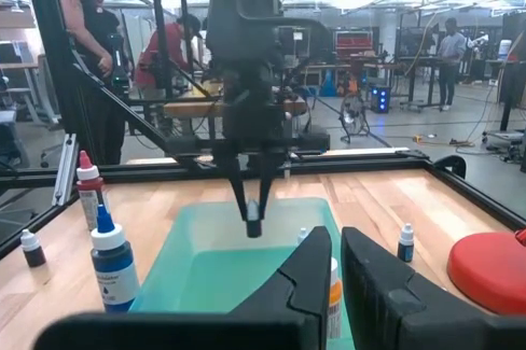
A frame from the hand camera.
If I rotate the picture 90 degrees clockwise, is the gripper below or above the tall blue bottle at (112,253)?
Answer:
below
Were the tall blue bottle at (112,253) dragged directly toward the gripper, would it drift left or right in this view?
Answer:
right
